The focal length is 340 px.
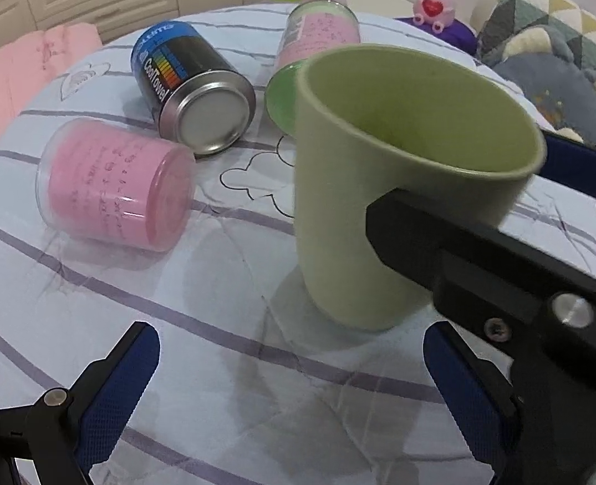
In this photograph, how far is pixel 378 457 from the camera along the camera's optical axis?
0.118 metres

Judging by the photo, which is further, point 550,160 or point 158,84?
point 158,84

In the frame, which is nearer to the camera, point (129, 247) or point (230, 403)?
point (230, 403)

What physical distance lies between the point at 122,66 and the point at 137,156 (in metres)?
0.233

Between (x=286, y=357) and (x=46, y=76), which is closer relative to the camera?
(x=286, y=357)

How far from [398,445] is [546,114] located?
30.36 inches

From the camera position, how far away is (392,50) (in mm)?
110

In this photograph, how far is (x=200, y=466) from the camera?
0.113 m

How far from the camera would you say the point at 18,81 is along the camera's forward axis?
63.8 cm

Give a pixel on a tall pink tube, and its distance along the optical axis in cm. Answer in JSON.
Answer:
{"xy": [314, 42], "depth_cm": 18.6}

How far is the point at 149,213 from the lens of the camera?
14.2cm

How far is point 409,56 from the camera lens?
11.1 centimetres

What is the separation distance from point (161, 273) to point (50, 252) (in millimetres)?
81

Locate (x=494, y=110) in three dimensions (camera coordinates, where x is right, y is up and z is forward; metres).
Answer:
(0.071, 0.046, 0.101)

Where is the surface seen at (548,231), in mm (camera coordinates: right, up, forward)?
(170, 6, 187)

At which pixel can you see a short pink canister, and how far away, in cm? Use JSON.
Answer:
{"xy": [114, 192], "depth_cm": 13.7}

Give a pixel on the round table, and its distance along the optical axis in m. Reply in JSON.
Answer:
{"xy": [242, 408], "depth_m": 0.130}

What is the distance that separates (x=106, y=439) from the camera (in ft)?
0.218

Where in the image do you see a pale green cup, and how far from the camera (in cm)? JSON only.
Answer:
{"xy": [343, 206], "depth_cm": 8.8}

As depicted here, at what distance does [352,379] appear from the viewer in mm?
139

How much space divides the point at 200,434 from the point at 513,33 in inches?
41.32
